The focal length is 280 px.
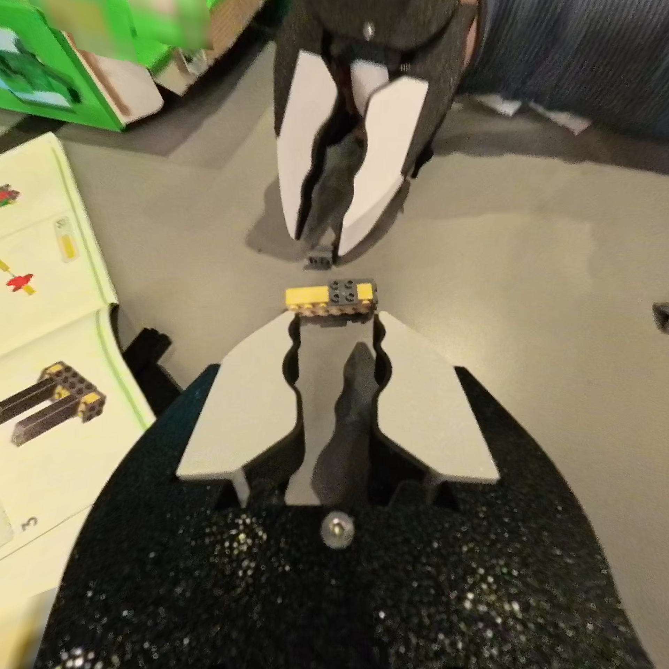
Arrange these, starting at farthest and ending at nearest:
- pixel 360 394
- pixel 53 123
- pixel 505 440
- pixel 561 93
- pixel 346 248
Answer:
pixel 53 123
pixel 561 93
pixel 346 248
pixel 360 394
pixel 505 440

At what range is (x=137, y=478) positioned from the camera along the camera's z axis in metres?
0.06

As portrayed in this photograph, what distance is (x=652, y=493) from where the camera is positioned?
5.11 inches

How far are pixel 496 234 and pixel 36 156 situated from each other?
37.6cm

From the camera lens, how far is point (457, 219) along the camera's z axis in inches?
7.88

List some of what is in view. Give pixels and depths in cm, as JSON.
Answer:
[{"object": "grey table", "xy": [507, 289], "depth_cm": 17.6}, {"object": "box", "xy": [54, 72], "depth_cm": 21.5}, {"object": "booklet", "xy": [47, 325], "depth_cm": 17.3}, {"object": "assembly", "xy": [330, 296], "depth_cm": 15.4}]

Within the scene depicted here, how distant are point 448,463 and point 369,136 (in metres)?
0.16

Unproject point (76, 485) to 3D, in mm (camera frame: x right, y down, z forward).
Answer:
(-124, 72, 134)

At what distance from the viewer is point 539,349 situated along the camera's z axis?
0.16m

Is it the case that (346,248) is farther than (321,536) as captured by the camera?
Yes

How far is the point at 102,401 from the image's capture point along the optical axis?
0.14m

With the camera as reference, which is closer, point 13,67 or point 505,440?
point 505,440

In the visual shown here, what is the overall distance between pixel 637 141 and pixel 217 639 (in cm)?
37.3

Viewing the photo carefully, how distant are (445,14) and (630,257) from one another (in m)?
0.18

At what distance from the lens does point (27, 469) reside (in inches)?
5.28

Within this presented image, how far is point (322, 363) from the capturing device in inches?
6.34

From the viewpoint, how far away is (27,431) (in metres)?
0.14

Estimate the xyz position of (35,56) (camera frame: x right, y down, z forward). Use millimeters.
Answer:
(-223, -207, 209)
